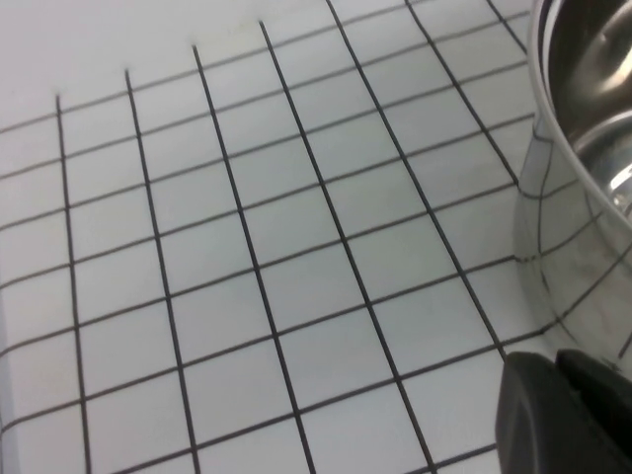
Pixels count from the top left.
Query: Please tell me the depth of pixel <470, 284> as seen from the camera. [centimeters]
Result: I'd estimate 31.1 centimeters.
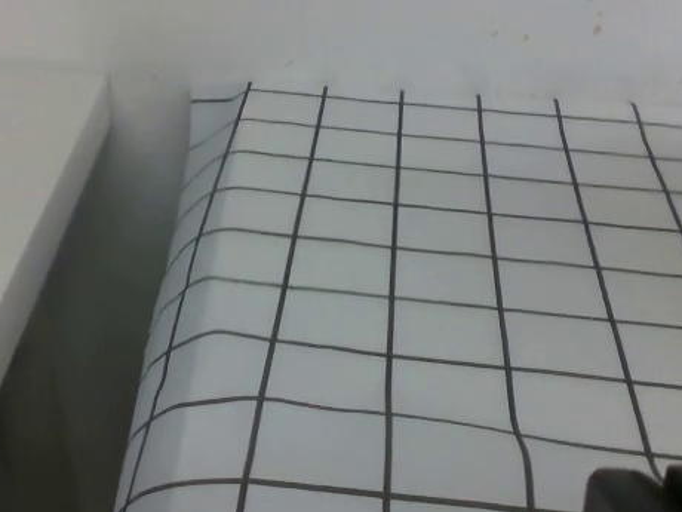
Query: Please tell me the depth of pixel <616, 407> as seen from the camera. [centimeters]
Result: I'd estimate 36.3 centimeters.
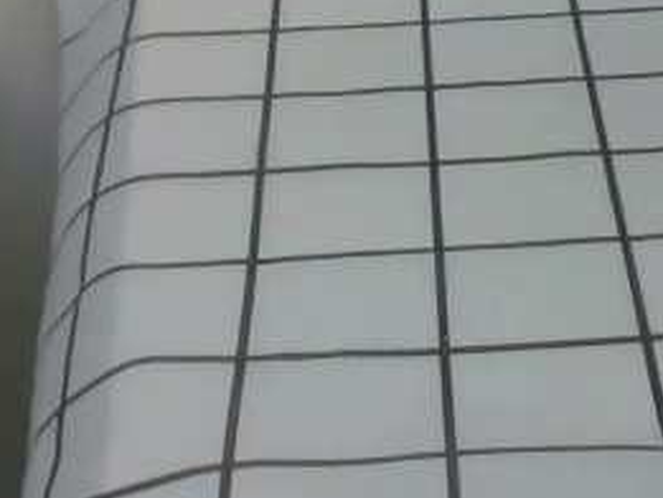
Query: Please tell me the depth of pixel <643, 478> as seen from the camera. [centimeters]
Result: I'd estimate 33.3 centimeters.
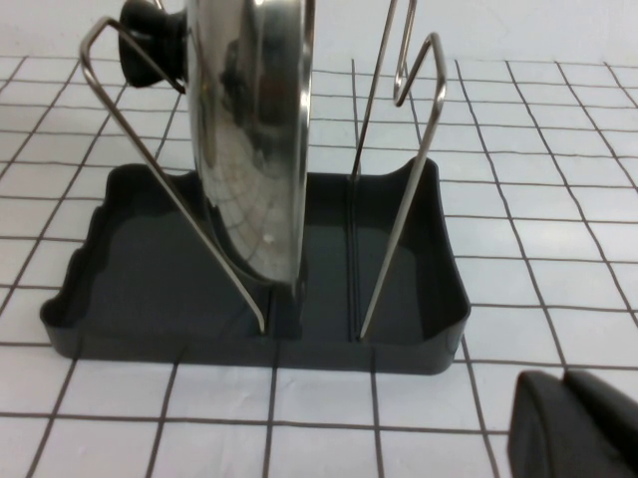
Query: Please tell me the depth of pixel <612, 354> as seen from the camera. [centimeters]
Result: I'd estimate 33.0 centimeters.
